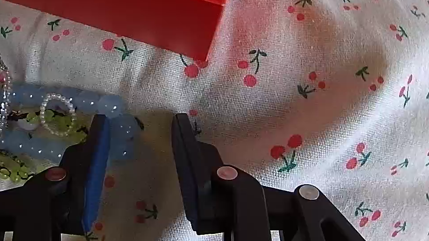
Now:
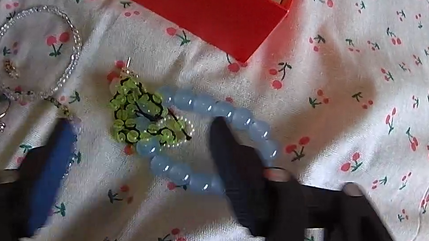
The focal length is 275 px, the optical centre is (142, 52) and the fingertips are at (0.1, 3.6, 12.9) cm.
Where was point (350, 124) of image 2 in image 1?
[356, 108]
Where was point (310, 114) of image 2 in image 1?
[301, 107]
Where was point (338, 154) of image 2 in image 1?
[342, 149]
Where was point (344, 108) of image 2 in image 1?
[346, 90]
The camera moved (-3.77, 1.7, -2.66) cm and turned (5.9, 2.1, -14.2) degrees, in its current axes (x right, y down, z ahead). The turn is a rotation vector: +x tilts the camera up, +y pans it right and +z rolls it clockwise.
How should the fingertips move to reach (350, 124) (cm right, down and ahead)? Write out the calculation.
Match in image 1: (356, 108)
Lens distortion: too large to triangulate
Estimated depth ≈ 11.7 cm
Right of the camera ≈ 11.7 cm
Down from the camera ≈ 4.0 cm
From the fingertips = (right, down, depth) - fingertips = (11.7, 4.0, 11.7) - (0.1, 3.6, 12.9) = (11.6, 0.4, -1.2) cm
Between the fingers? no
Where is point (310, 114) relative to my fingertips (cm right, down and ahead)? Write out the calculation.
Match in image 1: (301, 107)
Lens distortion: large, but it mostly cancels out here
Corrected for the turn = (301, 107) rotated by (-5.9, -2.1, 14.2) degrees = (271, 173)
Shift in y = 173 - 114 = 59 px
Pixels from centre = 173 - 52 = 121 px
Depth = (focal length * move down - pixels from centre * move ahead) / shift = (275 * 1.7 - 121 * (-2.66)) / 59 = (467.5 - (-321.86)) / 59 = 789.36 / 59 = 13.4 cm
Right of the camera ≈ 9.7 cm
Down from the camera ≈ 3.6 cm
From the fingertips = (right, down, depth) - fingertips = (9.7, 3.6, 13.4) - (0.1, 3.6, 12.9) = (9.6, 0.0, 0.5) cm
Between the fingers? no
